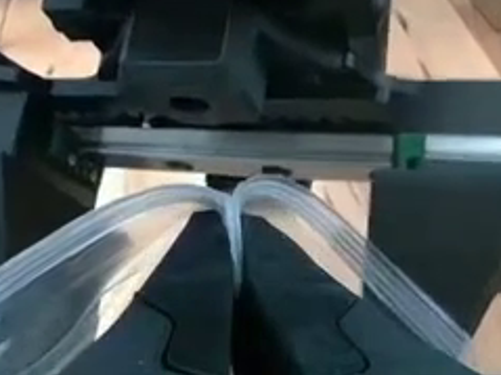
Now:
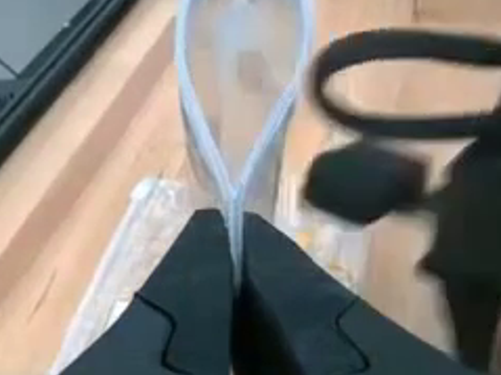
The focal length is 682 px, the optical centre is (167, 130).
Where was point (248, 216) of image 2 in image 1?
on the gripper
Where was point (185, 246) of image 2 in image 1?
on the gripper
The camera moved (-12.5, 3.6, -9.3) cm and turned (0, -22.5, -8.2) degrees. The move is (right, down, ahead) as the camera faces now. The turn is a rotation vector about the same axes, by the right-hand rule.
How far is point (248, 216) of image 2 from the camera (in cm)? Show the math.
Same point in image 1: it moves with the camera, so can't triangulate
Estimated depth ≈ 10.2 cm
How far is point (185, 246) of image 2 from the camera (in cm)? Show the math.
Same point in image 1: it moves with the camera, so can't triangulate
Estimated depth ≈ 9.0 cm
